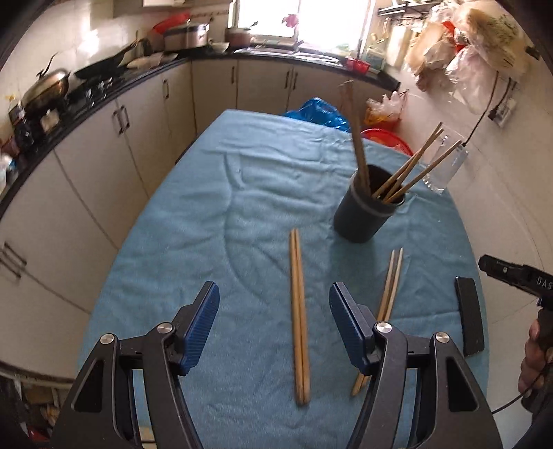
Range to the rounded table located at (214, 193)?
13.5 inches
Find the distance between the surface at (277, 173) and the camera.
15.4 inches
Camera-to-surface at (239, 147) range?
16.9 inches
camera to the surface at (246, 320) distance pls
9.2 inches
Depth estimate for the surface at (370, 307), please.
10.3 inches
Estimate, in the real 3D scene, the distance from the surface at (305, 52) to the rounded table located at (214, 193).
67.2 inches
